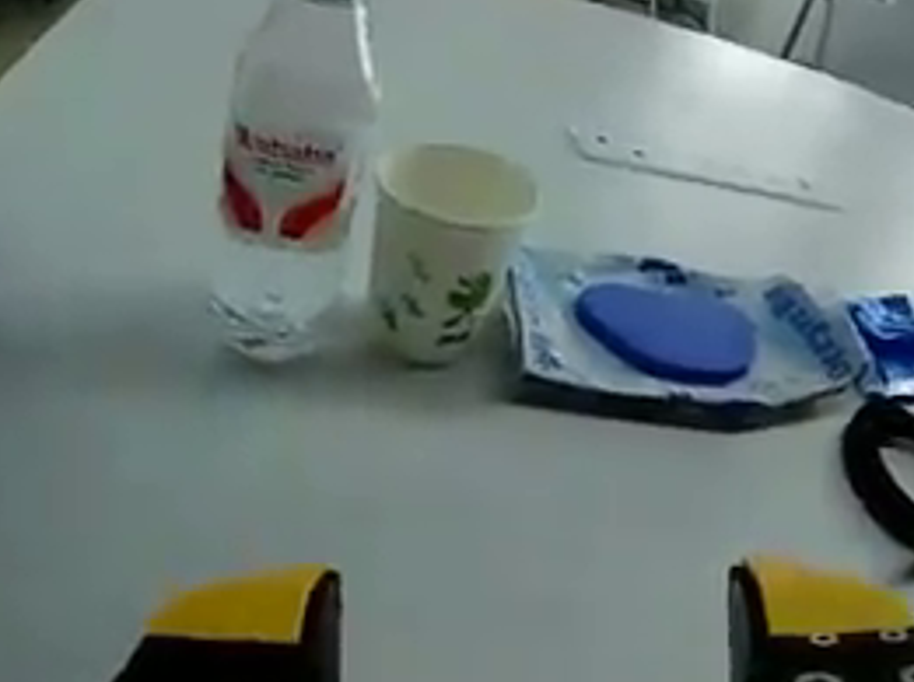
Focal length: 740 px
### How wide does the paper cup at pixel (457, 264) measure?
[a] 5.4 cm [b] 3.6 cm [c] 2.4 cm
a

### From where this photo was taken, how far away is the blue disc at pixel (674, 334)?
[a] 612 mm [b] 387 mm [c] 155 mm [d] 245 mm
b

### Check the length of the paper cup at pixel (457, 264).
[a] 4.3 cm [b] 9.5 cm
b

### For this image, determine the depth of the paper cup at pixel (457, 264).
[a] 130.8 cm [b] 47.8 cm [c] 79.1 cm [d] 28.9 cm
d

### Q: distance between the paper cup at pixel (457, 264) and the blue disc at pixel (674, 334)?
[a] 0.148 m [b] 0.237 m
a

